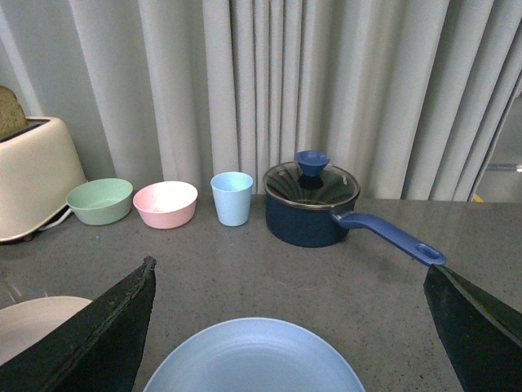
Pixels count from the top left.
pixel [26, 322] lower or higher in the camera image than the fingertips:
Lower
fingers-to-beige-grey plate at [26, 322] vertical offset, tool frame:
Down: 25.4 cm
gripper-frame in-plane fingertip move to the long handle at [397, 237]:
Right: 16.5 cm / down: 17.9 cm
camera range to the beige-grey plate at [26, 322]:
39.1 cm
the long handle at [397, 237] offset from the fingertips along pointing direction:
26.0 cm
